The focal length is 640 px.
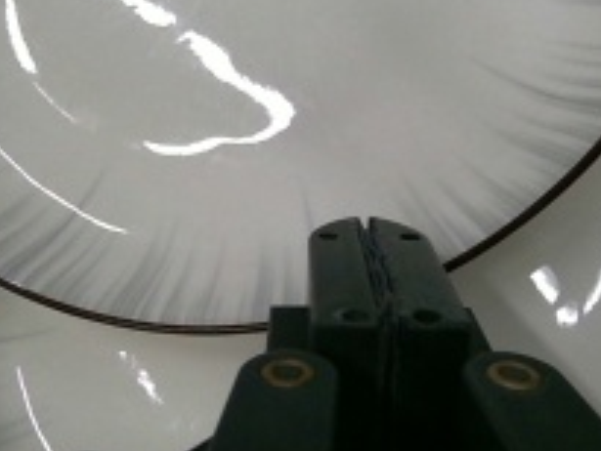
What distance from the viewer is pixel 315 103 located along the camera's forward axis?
0.156 meters

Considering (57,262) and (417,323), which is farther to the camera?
(57,262)

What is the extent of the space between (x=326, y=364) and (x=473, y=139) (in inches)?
3.07

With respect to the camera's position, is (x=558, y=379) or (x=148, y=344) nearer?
(x=558, y=379)

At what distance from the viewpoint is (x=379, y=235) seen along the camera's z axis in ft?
0.319

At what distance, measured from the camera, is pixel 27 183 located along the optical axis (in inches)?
5.67

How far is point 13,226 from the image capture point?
0.437 feet

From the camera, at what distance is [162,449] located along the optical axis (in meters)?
0.118

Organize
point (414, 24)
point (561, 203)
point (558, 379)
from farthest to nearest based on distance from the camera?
point (414, 24) → point (561, 203) → point (558, 379)

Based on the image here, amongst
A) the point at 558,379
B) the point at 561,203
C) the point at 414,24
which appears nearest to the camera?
the point at 558,379

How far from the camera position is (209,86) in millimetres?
160

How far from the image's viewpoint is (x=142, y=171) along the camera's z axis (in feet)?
0.502

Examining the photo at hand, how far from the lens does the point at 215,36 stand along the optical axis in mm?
160

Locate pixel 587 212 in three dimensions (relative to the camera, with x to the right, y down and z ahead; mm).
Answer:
(54, -3, 121)

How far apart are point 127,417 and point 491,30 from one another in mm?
108

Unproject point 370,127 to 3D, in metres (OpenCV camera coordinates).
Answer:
(0.016, -0.023, 0.149)

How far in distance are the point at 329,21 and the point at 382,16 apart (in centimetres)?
1.3

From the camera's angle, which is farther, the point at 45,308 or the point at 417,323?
the point at 45,308

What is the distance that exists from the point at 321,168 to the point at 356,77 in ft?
0.079

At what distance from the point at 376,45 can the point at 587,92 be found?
2.12 inches

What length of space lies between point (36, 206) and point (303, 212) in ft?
0.194

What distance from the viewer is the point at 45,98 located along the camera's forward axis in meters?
0.154

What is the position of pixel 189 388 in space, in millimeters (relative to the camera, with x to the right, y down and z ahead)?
(-22, 32, 126)
